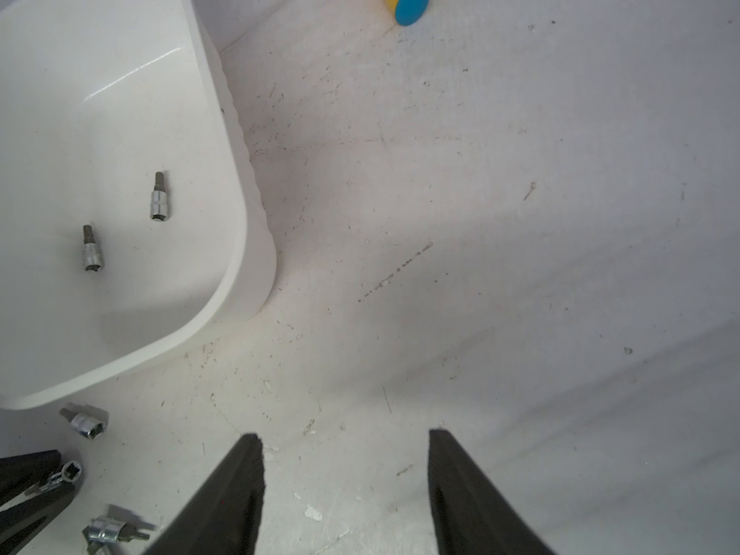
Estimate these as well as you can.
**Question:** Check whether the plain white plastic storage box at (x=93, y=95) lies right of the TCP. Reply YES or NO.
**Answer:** NO

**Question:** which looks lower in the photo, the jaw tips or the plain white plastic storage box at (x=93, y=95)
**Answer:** the jaw tips

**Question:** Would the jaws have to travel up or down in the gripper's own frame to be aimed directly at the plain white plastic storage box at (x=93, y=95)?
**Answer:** up

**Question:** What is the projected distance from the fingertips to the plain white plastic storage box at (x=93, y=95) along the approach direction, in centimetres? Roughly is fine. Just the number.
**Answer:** 22

